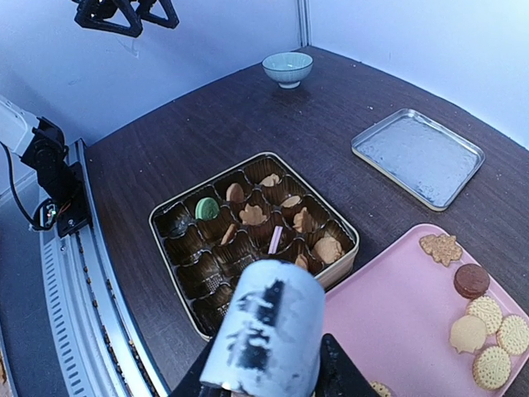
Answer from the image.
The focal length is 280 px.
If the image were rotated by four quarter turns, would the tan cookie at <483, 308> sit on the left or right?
right
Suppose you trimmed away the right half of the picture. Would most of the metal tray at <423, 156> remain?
no
